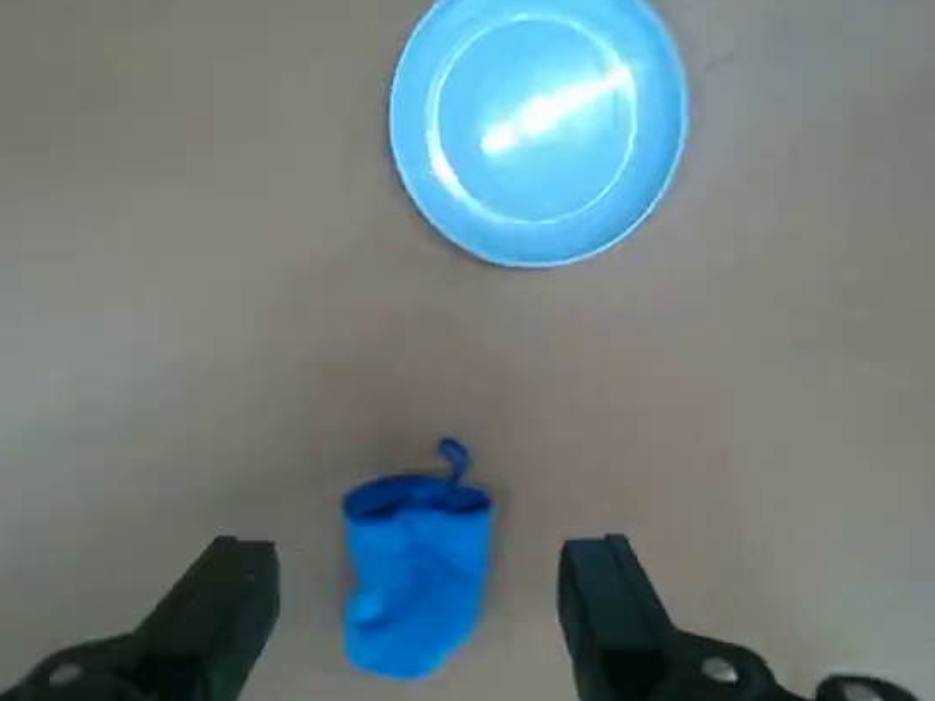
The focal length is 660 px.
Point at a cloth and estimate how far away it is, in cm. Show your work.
Position in the image: (414, 571)
Opposite edges: (417, 474), (420, 678)
Span in the image = √((420 − 417)² + (678 − 474)²) = 204 px
Real span ≈ 16.7 cm
Depth = focal length × real span / span in the image = 660 × 16.7 / 204 = 54.0 cm
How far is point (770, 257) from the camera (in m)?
0.48
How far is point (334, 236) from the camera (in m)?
0.48
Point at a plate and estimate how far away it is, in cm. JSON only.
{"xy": [535, 111], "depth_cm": 45.2}
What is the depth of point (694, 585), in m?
0.54
